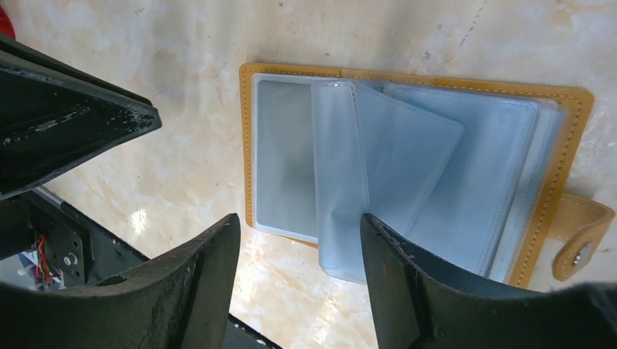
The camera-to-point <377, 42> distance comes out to 15 centimeters.
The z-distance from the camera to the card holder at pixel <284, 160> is 17 centimeters.
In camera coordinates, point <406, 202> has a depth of 15 centimeters.
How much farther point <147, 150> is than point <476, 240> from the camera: 10 centimeters.
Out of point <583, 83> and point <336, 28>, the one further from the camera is point <336, 28>.
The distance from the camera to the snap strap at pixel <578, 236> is 13 centimeters.
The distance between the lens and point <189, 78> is 20 centimeters.
